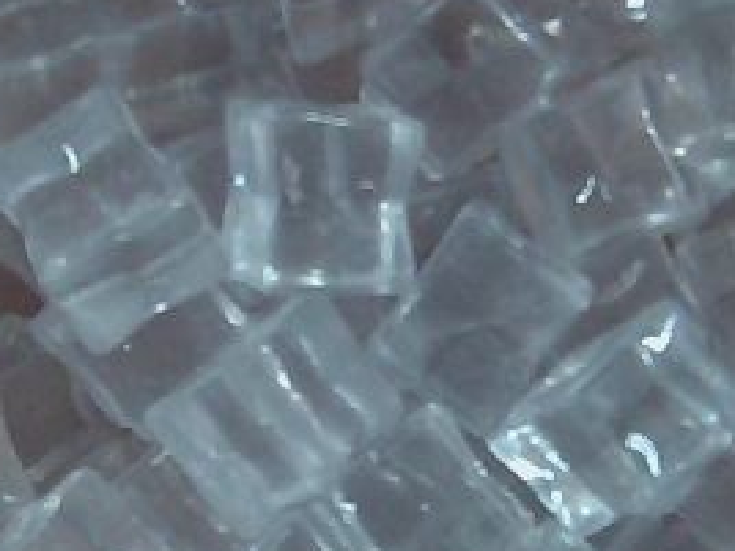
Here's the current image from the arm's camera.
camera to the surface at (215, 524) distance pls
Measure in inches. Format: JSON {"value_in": 6.5}
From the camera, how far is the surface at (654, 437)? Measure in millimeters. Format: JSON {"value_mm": 163}
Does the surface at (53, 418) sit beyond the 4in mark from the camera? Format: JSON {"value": true}
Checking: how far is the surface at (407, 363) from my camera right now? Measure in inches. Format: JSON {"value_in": 6.5}
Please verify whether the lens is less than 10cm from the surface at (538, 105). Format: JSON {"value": false}
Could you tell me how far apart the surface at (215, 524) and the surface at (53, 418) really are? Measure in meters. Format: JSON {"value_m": 0.029}
